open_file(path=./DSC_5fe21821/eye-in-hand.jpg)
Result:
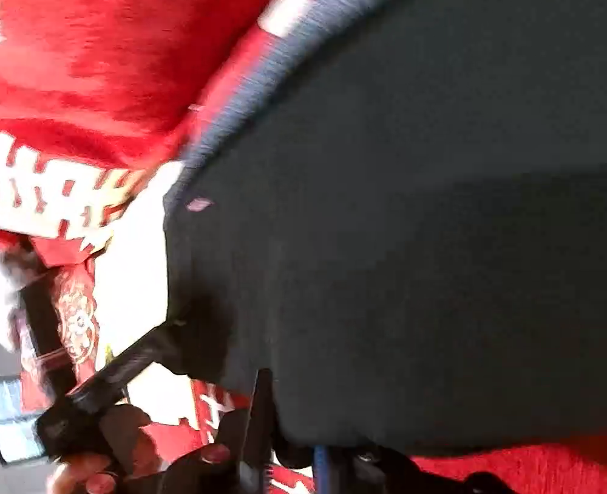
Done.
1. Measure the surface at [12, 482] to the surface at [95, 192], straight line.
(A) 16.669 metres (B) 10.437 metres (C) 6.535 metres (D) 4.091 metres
(D) 4.091 metres
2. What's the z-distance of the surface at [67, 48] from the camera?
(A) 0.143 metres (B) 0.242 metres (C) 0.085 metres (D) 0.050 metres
(B) 0.242 metres
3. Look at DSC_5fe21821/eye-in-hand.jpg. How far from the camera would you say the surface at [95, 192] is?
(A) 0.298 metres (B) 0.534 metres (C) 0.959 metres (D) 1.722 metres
(B) 0.534 metres
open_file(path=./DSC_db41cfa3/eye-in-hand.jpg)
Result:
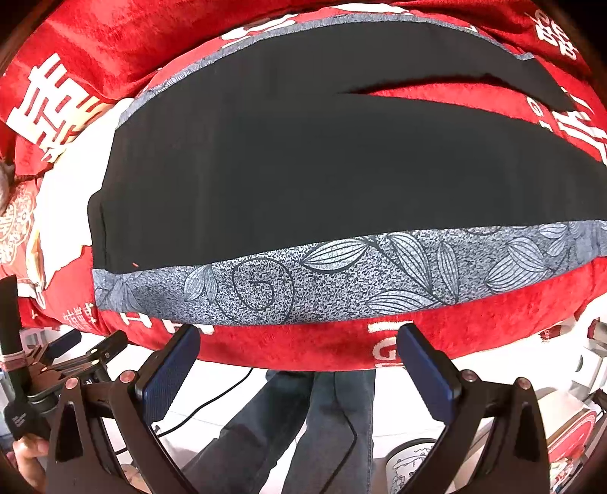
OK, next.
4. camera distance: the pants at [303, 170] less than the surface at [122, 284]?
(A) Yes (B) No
(A) Yes
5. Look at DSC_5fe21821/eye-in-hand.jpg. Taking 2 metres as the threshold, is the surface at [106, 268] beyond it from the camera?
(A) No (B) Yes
(A) No
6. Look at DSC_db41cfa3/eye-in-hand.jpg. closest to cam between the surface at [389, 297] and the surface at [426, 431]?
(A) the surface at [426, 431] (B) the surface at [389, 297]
(B) the surface at [389, 297]
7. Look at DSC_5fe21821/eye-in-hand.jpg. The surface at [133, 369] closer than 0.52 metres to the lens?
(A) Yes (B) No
(A) Yes
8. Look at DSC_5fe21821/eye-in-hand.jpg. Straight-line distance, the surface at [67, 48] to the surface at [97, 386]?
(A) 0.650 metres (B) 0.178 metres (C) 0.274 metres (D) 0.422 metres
(C) 0.274 metres
